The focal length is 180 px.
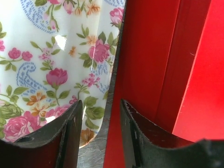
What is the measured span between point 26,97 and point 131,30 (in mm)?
91

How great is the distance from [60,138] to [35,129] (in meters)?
0.08

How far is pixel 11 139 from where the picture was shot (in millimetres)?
133

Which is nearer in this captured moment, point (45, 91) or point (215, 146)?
point (215, 146)

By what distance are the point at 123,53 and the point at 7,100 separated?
93mm

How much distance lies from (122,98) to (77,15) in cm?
7.3

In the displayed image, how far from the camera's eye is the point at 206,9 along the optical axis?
0.292 feet

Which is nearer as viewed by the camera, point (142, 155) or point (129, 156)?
point (142, 155)

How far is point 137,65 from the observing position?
0.443 ft

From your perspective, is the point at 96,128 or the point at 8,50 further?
the point at 96,128

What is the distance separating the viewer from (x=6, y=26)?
10.8 centimetres

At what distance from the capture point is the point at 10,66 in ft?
0.38

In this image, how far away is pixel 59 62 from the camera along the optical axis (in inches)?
5.18

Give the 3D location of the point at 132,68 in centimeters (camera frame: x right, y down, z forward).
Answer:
(1.6, -1.2, 14.0)

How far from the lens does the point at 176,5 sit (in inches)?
4.08

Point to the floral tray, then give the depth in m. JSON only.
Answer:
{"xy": [61, 41], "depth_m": 0.127}

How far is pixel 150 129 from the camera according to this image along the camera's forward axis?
0.09 metres

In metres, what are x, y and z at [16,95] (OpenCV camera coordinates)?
(-0.067, 0.008, 0.125)
